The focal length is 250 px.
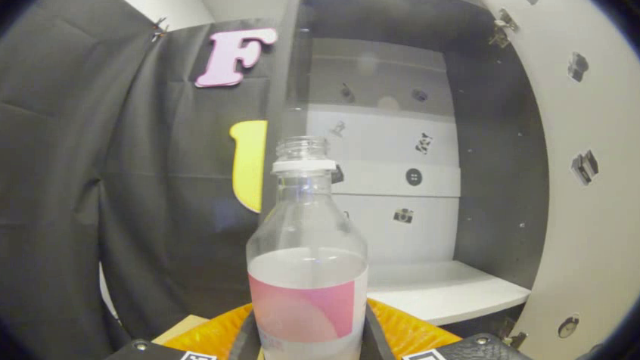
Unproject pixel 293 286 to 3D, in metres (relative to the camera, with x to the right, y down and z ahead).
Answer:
(-0.010, 0.050, 0.090)

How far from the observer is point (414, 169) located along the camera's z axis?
52.9 cm

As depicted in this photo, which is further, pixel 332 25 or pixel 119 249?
pixel 119 249

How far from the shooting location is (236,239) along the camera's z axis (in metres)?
0.69

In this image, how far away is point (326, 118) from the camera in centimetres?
55.2

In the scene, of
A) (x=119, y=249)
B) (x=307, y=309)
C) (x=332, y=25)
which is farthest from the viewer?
(x=119, y=249)

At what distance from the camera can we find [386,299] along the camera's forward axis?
0.30 metres

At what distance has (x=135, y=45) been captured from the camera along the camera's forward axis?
70.9cm

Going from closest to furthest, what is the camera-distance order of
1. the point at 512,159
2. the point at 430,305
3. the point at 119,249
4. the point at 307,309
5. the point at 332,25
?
the point at 307,309 < the point at 430,305 < the point at 512,159 < the point at 332,25 < the point at 119,249

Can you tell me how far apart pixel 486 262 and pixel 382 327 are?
1.363 ft

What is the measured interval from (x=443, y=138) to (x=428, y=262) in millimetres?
344

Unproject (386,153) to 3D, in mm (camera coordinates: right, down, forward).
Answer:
(154, -70, 538)

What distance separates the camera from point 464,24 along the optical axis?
37.7 cm

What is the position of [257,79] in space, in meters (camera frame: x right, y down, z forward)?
(-0.222, -0.415, 0.784)

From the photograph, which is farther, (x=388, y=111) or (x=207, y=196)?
(x=207, y=196)

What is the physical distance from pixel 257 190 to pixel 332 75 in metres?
0.42

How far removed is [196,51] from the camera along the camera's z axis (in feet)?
2.61

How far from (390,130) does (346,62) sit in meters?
0.24

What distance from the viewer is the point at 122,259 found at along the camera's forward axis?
25.70 inches

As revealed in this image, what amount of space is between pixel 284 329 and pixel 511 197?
427 millimetres

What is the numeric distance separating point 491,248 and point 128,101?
130.1cm

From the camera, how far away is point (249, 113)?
0.76 meters
